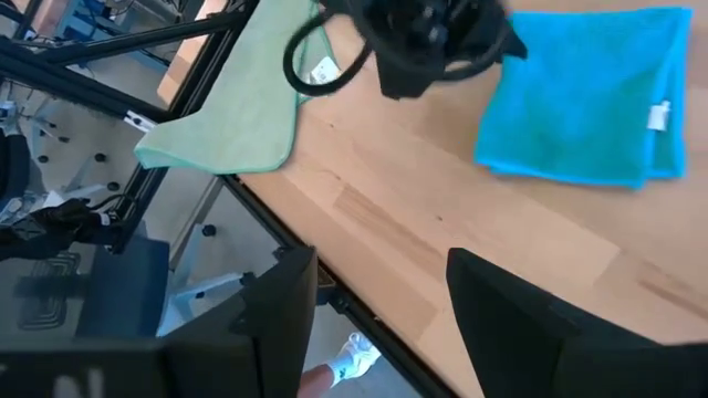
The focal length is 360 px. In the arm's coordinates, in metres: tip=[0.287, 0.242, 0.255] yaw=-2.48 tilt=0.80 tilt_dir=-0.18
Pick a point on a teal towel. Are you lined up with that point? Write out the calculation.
Teal towel: pixel (566, 133)
Where the gripper would land if lowered straight down: (532, 269)
Error right in the image ≈ 0.039 m
Error up in the image ≈ 0.124 m
Image right, in the arm's axes = (cos(yaw), sin(yaw)) = (cos(-2.48), sin(-2.48)) = (-0.789, -0.614)
Image up, in the arm's axes = (-sin(yaw), cos(yaw)) = (0.614, -0.789)
Move = error right × image right + error up × image up = 0.039 × (-0.789, -0.614) + 0.124 × (0.614, -0.789) = (0.045, -0.122) m
Target = tip + move = (0.287, 0.242) + (0.045, -0.122) = (0.332, 0.120) m
Length of the move = √(0.045² + (-0.122)²) = 0.130 m
Lined up (within 0.02 m)? 0.130 ≥ 0.02, so no
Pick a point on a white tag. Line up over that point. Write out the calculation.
White tag: pixel (659, 110)
Where the gripper would land if lowered straight down: (532, 269)
Error right in the image ≈ 0.107 m
Error up in the image ≈ 0.129 m
Image right, in the arm's axes = (cos(yaw), sin(yaw)) = (cos(-2.48), sin(-2.48)) = (-0.789, -0.614)
Image up, in the arm's axes = (-sin(yaw), cos(yaw)) = (0.614, -0.789)
Move = error right × image right + error up × image up = 0.107 × (-0.789, -0.614) + 0.129 × (0.614, -0.789) = (-0.005, -0.167) m
Target = tip + move = (0.287, 0.242) + (-0.005, -0.167) = (0.282, 0.075) m
Length of the move = √((-0.005)² + (-0.167)²) = 0.167 m
Lined up before the move (within 0.02 m)? 0.167 ≥ 0.02, so no
